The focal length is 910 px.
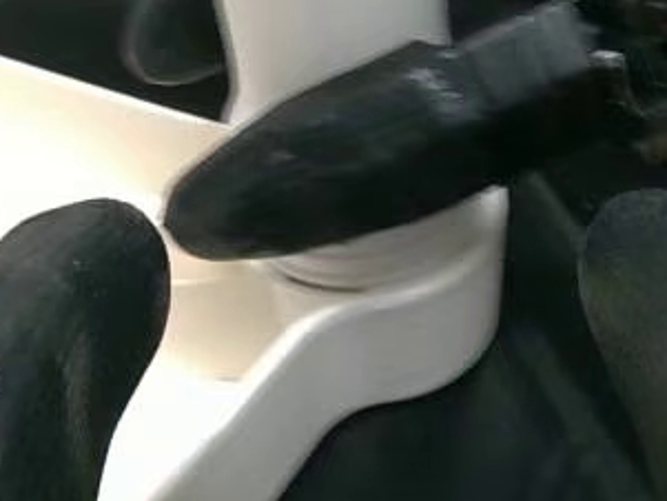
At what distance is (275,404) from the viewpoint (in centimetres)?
15.2

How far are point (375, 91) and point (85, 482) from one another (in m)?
0.066

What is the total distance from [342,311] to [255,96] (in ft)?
0.131

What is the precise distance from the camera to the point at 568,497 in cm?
16.4

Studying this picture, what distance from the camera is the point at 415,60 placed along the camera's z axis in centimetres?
12.2

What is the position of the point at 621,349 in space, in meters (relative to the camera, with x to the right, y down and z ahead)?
(0.030, 0.010, 0.096)

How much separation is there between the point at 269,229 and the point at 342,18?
3.4 cm

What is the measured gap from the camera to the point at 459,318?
0.169 metres

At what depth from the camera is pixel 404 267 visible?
15.6 centimetres

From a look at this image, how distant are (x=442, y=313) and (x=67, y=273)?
98 mm

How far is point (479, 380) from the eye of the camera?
0.186 meters

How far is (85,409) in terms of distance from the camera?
0.246ft

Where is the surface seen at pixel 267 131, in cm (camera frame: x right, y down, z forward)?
(-0.9, -1.7, 12.7)

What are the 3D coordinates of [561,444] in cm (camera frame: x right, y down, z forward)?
(4.2, 3.6, 17.1)

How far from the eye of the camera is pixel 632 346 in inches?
3.59

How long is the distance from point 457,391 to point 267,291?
0.142 feet

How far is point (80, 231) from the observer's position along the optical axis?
87 mm
